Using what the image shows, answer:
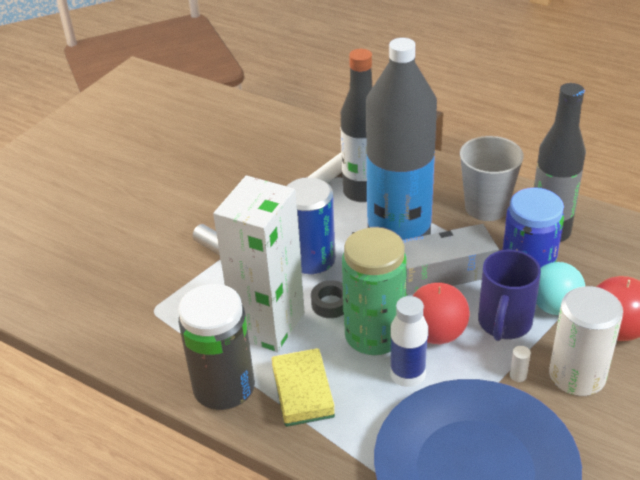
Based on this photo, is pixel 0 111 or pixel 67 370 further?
pixel 0 111

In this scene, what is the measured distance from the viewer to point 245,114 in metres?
1.554

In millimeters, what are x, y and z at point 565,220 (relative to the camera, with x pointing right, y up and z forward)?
(334, 27, 1256)

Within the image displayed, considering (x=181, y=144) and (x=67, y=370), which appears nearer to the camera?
(x=67, y=370)

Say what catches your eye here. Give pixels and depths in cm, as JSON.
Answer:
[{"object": "bottle", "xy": [356, 126], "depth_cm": 127.7}]

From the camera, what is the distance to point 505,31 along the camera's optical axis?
11.767 ft

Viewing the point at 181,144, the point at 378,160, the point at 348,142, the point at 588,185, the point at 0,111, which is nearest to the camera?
the point at 378,160

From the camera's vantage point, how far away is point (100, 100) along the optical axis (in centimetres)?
160.6

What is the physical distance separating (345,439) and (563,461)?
0.240 meters

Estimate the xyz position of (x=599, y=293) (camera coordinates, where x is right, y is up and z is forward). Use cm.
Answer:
(31.3, -6.0, 103.5)

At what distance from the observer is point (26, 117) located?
3.280m

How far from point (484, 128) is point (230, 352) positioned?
7.351 ft

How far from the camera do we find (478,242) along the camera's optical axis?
3.980 feet

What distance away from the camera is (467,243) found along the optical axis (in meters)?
1.213

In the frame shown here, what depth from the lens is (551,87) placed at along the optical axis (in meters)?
3.277

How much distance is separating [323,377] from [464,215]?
376 mm

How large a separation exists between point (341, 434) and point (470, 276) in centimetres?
29.8

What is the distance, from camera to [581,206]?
1337 mm
